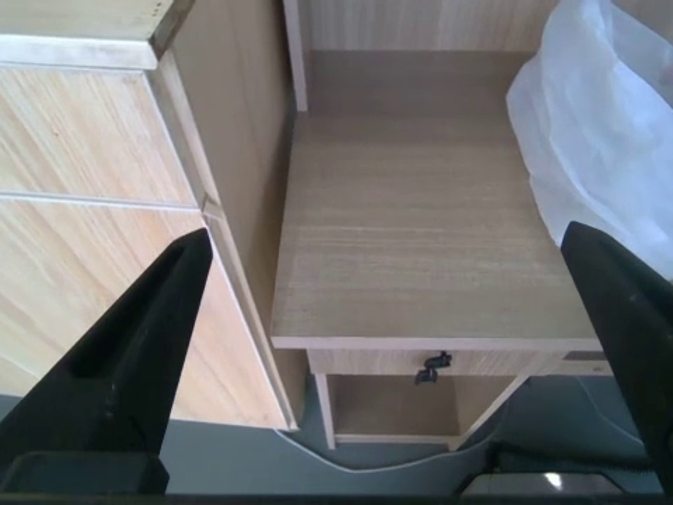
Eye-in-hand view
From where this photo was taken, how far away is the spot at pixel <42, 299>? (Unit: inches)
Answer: approx. 21.4 inches
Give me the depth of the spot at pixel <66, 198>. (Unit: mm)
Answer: approx. 380 millimetres
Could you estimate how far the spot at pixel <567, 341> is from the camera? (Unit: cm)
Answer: approx. 42.1 centimetres
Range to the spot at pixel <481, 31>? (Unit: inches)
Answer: approx. 25.4 inches
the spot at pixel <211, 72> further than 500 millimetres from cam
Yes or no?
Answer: no
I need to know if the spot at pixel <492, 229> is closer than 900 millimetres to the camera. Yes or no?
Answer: yes
